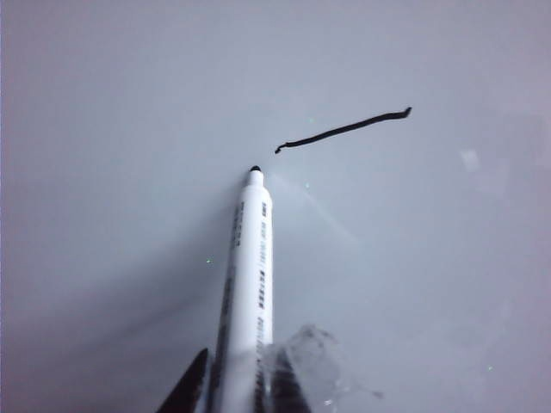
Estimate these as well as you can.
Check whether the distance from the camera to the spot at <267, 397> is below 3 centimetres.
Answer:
nope
